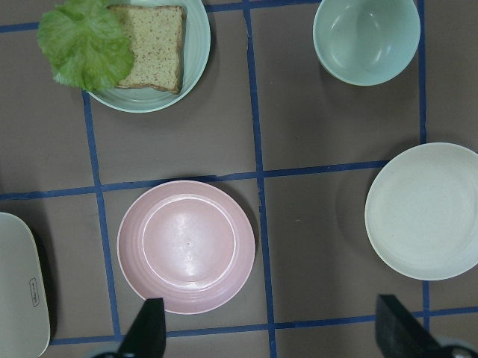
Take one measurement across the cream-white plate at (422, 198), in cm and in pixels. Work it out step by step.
True size ≈ 20.0 cm
Edges: (421, 145), (421, 279)
Apparent size = 279 − 145 = 134 px
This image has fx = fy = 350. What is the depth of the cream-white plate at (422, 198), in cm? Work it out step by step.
Distance from the camera = focal length × true size ÷ apparent size = 350 × 20.0 ÷ 134 = 52.2 cm
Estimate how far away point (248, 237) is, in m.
0.526
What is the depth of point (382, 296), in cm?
14.3
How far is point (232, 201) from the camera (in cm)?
51.6
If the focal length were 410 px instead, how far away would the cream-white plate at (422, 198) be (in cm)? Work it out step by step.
Distance from the camera = focal length × true size ÷ apparent size = 410 × 20.0 ÷ 134 = 61.2 cm
